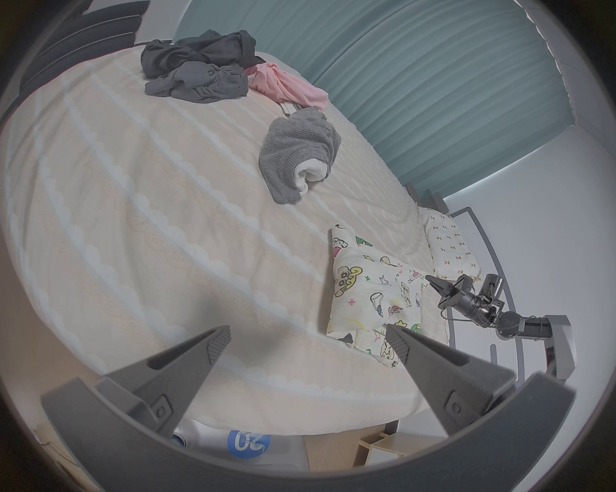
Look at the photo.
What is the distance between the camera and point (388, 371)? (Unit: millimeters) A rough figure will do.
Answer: 280 millimetres.
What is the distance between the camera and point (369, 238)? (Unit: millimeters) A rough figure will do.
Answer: 410 millimetres.
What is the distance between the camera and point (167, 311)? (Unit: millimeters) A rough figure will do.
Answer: 117 millimetres.
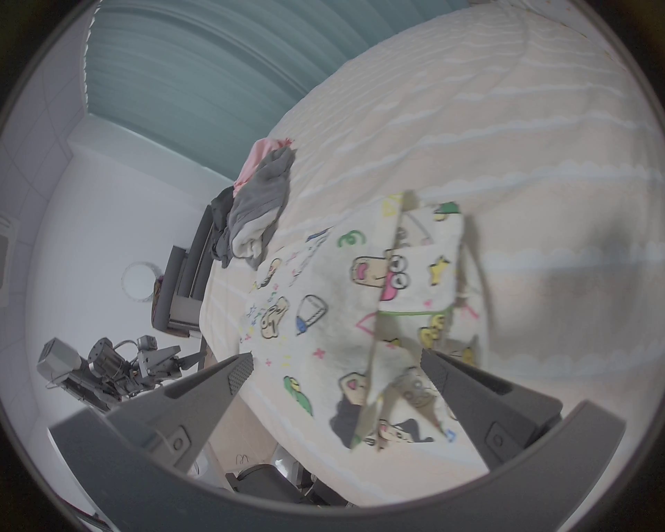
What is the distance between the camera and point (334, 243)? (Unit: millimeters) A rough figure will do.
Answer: 155 millimetres.
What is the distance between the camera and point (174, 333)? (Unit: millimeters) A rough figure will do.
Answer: 1689 millimetres.
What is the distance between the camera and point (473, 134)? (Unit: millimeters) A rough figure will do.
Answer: 137 millimetres.
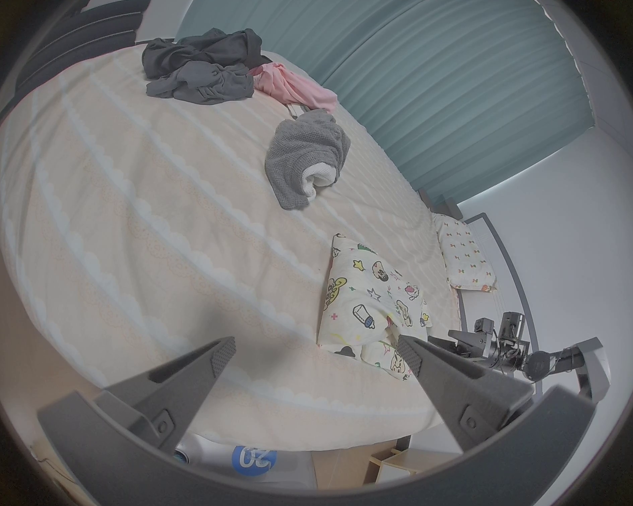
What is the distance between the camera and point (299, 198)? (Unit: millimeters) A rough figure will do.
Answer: 259 millimetres.
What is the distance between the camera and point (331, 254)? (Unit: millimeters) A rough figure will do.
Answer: 288 millimetres.
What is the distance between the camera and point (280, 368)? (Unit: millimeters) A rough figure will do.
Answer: 164 millimetres.
